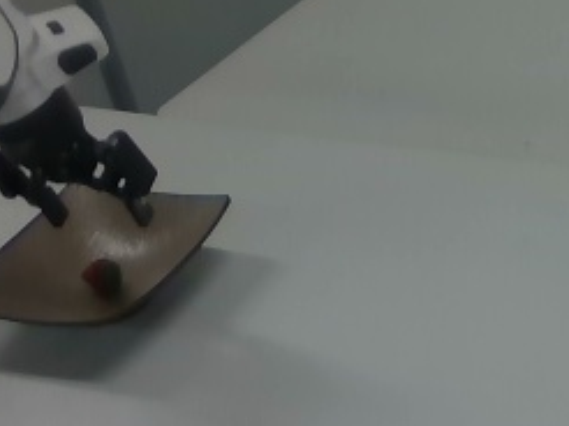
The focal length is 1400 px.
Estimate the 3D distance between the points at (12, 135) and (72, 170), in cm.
7.0
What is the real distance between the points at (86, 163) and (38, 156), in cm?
4.7
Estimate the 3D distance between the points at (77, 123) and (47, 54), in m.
0.083
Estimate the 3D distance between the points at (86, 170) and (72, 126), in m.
0.049
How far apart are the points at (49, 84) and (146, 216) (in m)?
0.171
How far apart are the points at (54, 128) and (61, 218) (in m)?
0.157
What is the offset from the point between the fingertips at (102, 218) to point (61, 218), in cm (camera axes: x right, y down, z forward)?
-4.2, 0.0, 1.0
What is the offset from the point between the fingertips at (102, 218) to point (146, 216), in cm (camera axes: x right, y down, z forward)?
4.8, -0.2, -2.9
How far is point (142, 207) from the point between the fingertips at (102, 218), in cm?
6.1
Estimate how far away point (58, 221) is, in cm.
132.5
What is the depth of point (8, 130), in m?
1.180
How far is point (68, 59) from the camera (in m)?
1.170
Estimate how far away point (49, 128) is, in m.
1.192
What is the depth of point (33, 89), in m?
1.159
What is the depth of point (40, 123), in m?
1.185
